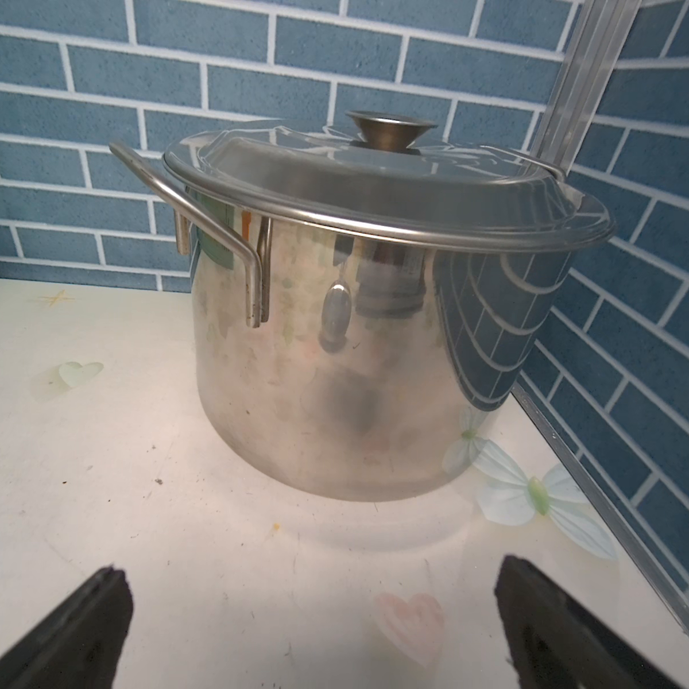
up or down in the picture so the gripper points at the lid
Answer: up
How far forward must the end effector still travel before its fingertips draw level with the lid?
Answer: approx. 5.1 inches
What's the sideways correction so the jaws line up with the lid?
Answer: right by 0.8 inches
